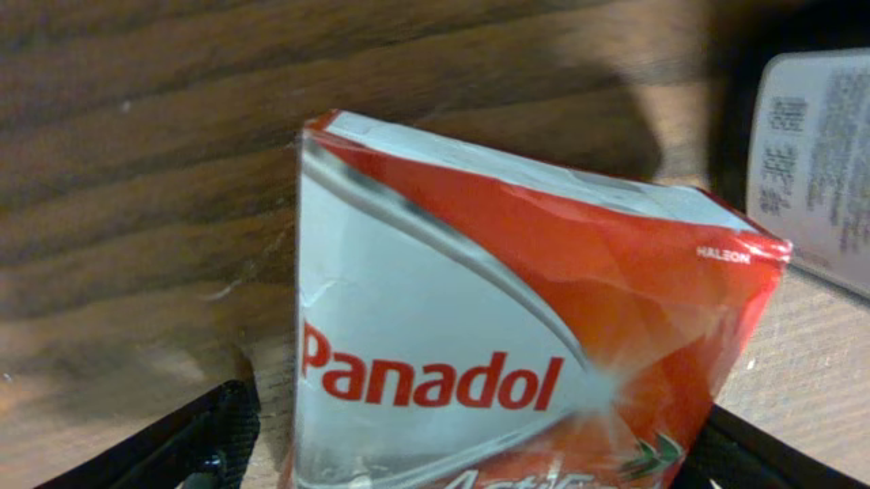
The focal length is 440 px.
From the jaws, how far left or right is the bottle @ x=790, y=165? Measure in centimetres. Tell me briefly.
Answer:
Maybe 6.0 centimeters to the right.
